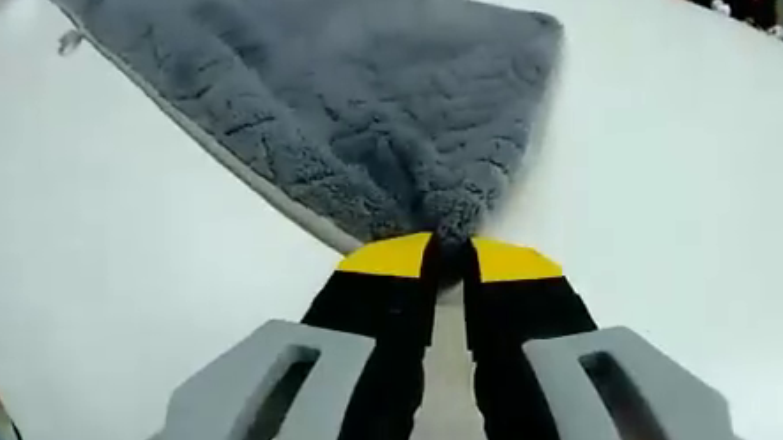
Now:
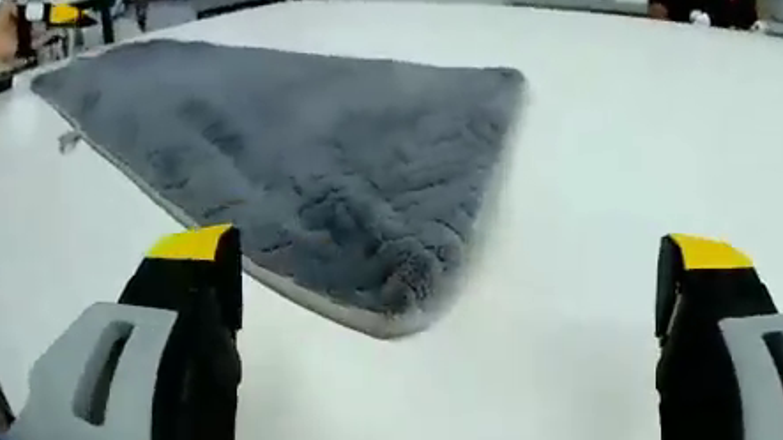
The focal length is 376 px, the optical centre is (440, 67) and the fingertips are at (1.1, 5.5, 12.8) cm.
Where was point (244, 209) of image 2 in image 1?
[272, 128]
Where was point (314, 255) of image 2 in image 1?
[358, 194]
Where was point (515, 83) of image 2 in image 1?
[554, 31]
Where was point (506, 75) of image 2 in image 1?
[542, 21]
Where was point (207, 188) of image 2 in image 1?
[227, 101]
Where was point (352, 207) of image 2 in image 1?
[396, 143]
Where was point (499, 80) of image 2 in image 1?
[536, 25]
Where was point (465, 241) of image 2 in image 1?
[511, 184]
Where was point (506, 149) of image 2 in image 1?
[548, 93]
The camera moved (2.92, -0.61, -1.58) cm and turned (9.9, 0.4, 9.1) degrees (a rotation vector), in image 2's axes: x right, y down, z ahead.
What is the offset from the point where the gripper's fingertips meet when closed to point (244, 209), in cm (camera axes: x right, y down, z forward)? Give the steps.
Match in image 1: (272, 128)
Lens distortion: too large to triangulate
Estimated depth: about 16.5 cm
Right of the camera: about -10.1 cm
Down from the camera: about 7.4 cm
From the fingertips = (right, down, depth) - fingertips = (-10.1, 7.4, 16.5) - (1.1, 5.5, 12.8) = (-11.2, 1.9, 3.7) cm
If I closed now, would that point be between the fingertips? no
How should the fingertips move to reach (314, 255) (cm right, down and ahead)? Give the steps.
Match in image 1: (358, 194)
Lens distortion: too large to triangulate
Estimated depth: about 14.1 cm
Right of the camera: about -5.4 cm
Down from the camera: about 8.2 cm
From the fingertips = (right, down, depth) - fingertips = (-5.4, 8.2, 14.1) - (1.1, 5.5, 12.8) = (-6.5, 2.7, 1.3) cm
If I closed now, would that point be between the fingertips? no
